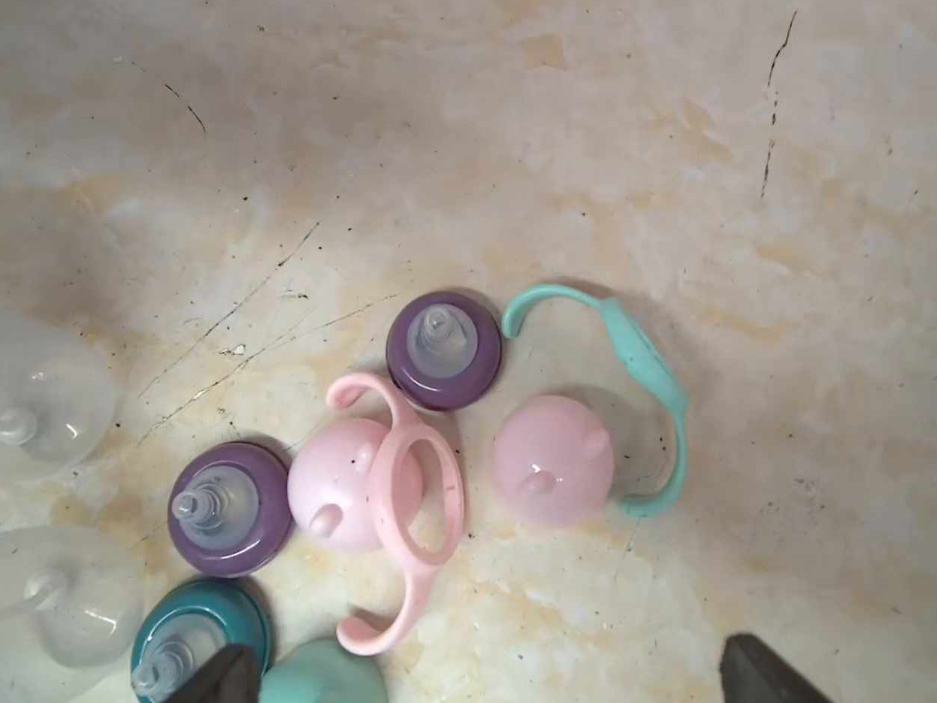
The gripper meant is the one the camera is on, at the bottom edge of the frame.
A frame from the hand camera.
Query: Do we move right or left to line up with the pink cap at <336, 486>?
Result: It's left for the pink cap at <336, 486>.
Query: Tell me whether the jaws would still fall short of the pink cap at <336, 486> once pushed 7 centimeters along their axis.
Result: yes
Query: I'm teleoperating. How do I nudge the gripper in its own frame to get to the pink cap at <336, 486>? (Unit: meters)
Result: You'd move 0.071 meters left, 0.054 meters down and 0.132 meters forward.
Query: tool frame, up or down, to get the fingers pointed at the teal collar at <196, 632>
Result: It's down in the gripper's frame.
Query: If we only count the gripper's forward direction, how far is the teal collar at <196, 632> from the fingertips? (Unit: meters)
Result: Estimated 0.109 meters.
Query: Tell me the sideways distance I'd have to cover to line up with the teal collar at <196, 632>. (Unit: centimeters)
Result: For the teal collar at <196, 632>: 14.2 centimeters left.
